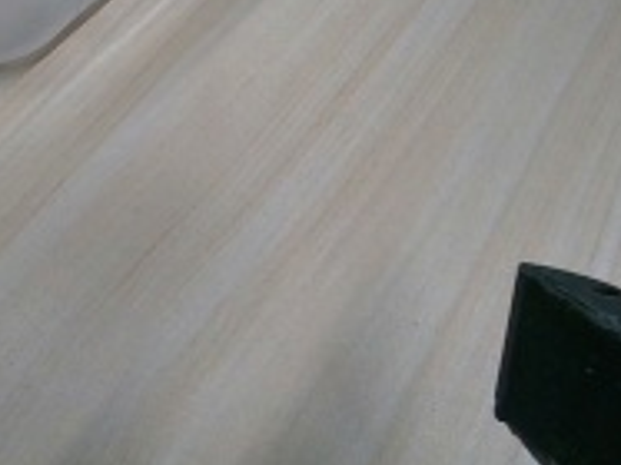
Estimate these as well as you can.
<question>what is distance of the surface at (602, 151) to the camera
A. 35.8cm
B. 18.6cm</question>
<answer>B.</answer>
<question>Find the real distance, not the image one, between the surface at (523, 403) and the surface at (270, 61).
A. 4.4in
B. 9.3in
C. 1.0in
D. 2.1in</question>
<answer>A.</answer>
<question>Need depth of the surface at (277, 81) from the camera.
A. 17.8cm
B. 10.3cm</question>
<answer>A.</answer>
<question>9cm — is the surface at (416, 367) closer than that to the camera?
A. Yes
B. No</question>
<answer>B.</answer>
